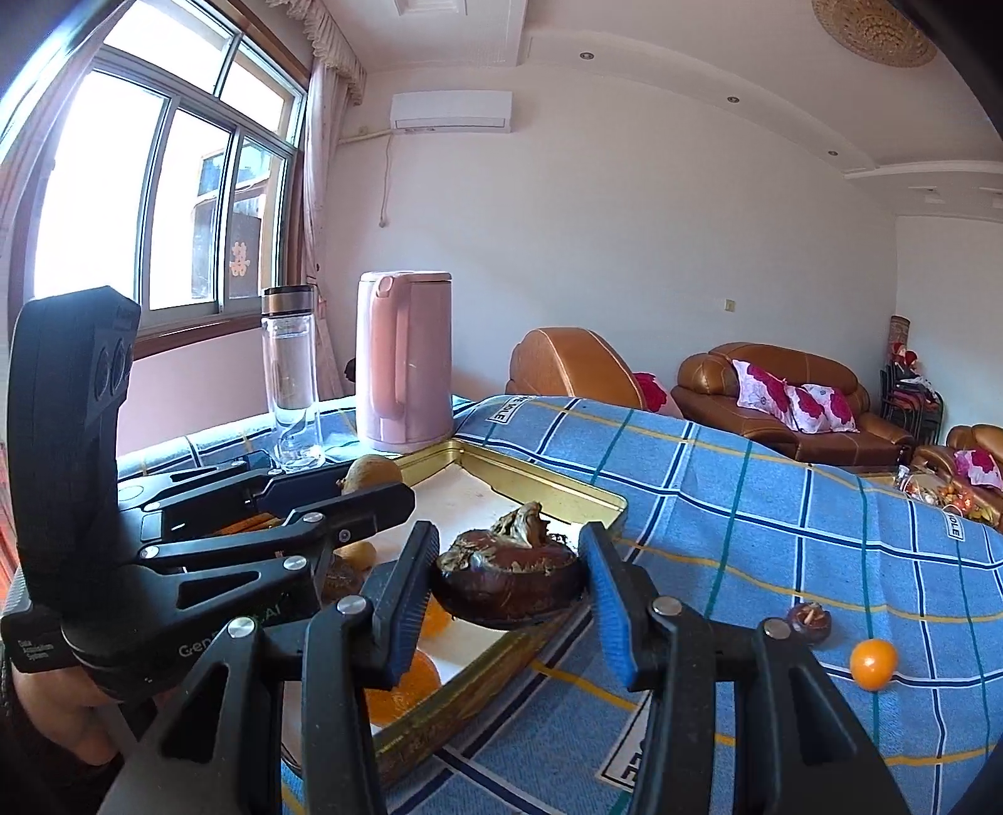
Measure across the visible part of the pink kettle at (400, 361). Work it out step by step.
Real span ~ 12.3 cm
Edges: (357, 362), (451, 361)
Span in the image = sqrt((451 - 357)**2 + (362 - 361)**2) = 94 px
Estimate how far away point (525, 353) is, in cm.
182.5
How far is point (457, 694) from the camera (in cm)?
13.7
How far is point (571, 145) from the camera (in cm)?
204.4
